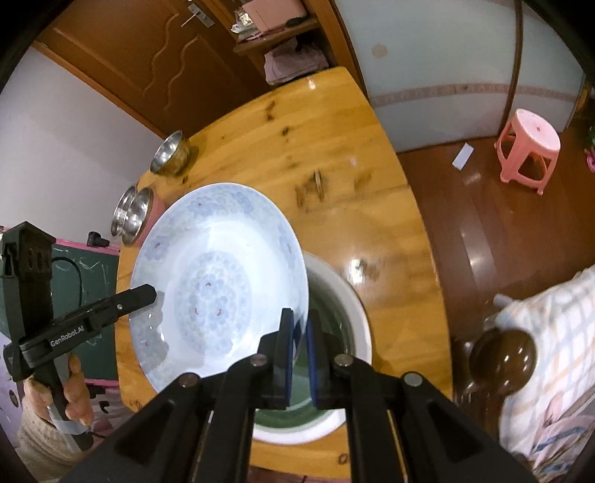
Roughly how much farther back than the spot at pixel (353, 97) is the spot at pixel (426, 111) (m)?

~0.390 meters

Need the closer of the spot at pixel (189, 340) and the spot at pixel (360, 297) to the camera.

the spot at pixel (189, 340)

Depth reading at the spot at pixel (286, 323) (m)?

~0.105 meters

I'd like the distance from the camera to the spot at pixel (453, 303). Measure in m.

~0.708 meters

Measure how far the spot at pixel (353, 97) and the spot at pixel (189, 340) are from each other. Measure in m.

~0.398 meters

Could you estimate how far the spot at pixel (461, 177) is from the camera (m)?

~0.799 meters

